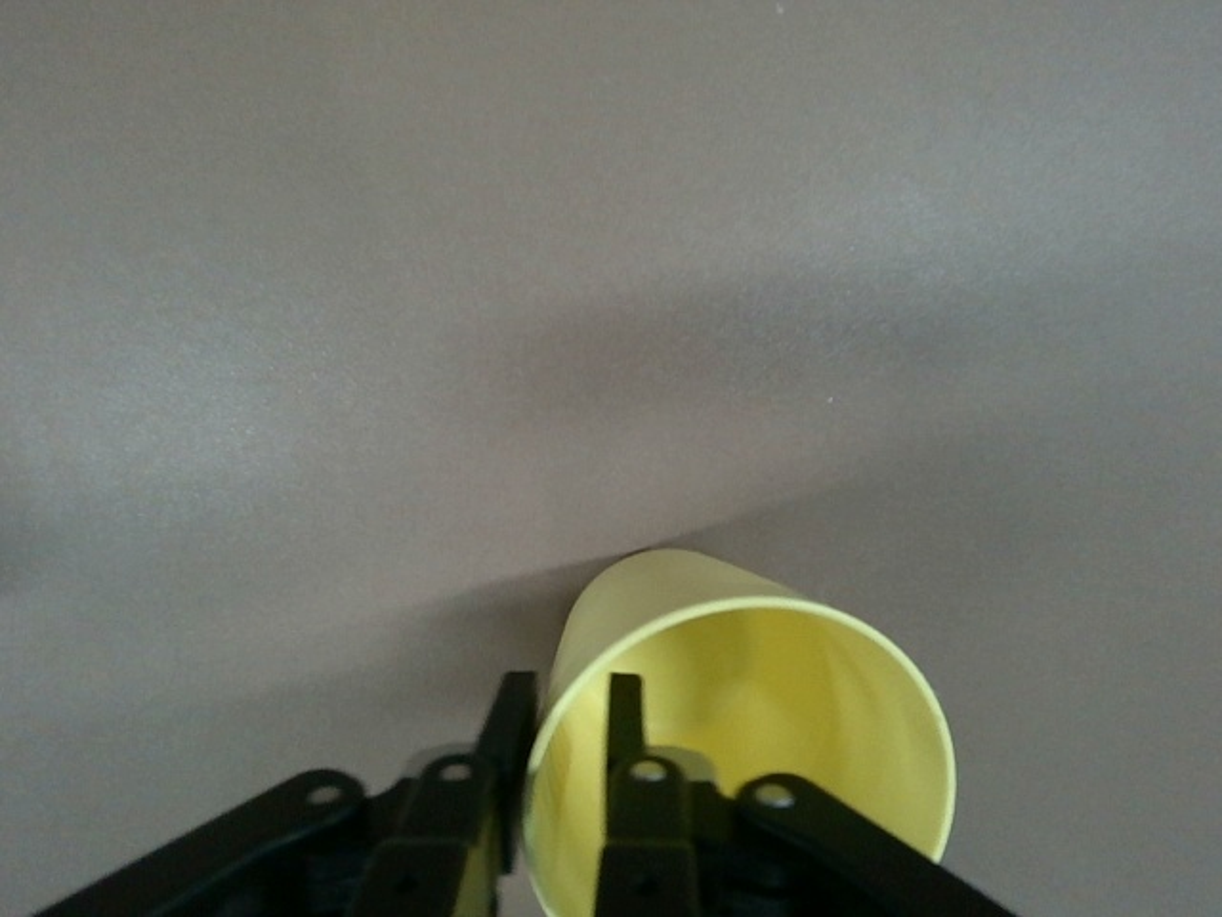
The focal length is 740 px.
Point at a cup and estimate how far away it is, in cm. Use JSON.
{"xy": [766, 682], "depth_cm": 19.0}
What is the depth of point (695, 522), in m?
0.20
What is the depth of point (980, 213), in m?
0.20
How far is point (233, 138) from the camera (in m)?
0.18
